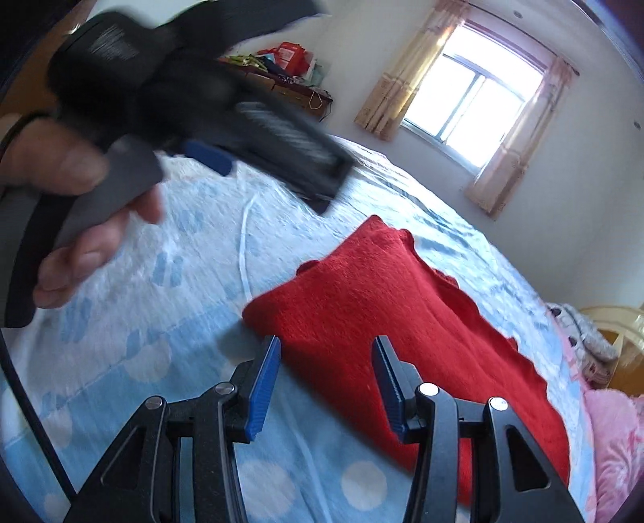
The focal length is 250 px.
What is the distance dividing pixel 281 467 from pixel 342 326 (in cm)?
8.6

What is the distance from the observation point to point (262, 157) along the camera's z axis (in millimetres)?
79

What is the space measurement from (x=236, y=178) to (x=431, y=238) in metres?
0.375

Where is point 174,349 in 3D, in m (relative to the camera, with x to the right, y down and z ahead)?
(-0.076, 0.036, 0.105)

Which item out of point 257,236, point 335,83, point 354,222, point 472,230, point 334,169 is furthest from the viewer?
point 335,83

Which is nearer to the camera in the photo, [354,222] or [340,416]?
[340,416]

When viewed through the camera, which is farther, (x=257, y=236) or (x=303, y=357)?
(x=257, y=236)

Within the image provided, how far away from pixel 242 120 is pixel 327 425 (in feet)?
0.456

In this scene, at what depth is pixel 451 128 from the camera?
168.1 centimetres

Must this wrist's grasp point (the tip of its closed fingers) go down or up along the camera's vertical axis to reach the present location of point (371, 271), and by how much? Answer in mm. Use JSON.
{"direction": "up", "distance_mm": 41}

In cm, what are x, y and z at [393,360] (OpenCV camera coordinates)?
(2.8, 3.3, 9.3)

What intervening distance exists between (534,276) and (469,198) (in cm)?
91.7

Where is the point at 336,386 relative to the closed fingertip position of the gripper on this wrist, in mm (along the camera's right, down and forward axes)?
(5, 21, -8)

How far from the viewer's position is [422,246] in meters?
0.400

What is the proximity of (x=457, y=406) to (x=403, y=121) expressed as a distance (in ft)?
7.838

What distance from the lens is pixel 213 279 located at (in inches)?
5.90

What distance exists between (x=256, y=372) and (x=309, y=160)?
0.257 feet

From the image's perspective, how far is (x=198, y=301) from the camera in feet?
0.434

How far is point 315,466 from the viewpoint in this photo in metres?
0.093

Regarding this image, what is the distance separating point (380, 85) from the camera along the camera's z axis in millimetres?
1678

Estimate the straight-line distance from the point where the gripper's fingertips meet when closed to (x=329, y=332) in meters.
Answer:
0.010

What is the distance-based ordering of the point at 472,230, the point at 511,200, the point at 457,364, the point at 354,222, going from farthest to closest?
the point at 511,200 → the point at 472,230 → the point at 354,222 → the point at 457,364

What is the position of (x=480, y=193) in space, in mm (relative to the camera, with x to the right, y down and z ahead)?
(1255, -672, 1622)

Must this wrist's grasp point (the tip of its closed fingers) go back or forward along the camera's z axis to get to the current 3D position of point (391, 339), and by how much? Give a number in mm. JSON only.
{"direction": "forward", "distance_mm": 21}

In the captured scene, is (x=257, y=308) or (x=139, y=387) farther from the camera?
(x=257, y=308)

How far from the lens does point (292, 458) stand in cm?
9.2

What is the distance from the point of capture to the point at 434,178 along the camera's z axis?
6.133 ft
